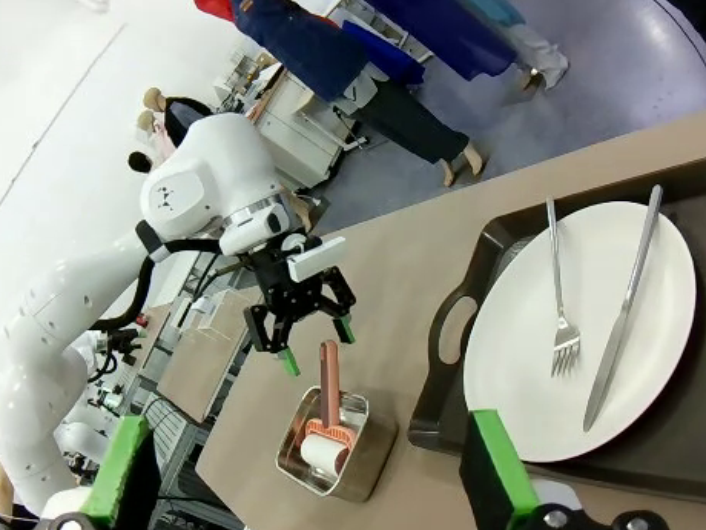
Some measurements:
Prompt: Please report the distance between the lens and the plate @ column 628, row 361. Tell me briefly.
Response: 41 cm, roughly.

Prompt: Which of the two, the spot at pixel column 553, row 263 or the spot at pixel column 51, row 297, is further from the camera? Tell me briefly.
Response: Looks like the spot at pixel column 51, row 297.

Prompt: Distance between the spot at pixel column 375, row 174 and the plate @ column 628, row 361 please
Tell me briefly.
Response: roughly 351 cm

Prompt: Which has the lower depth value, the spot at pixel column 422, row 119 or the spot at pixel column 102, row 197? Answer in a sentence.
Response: The spot at pixel column 422, row 119 is the nearer one.

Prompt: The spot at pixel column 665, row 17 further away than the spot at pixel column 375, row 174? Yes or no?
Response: no

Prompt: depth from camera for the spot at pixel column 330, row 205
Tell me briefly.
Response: Approximately 432 cm.

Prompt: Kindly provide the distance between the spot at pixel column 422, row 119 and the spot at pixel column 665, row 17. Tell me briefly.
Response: Estimated: 122 cm.

